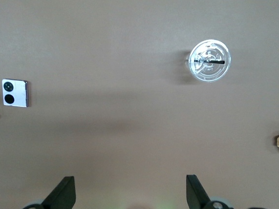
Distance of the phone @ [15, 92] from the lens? 60.5 centimetres from the camera.
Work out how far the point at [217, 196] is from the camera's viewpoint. Somewhere near 66.7 centimetres.
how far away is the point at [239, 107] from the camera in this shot Around 59.5 centimetres.
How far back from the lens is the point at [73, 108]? Its depth is about 62.3 centimetres.
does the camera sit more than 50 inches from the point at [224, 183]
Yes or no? no
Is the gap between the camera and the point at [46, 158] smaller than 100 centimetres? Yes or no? yes
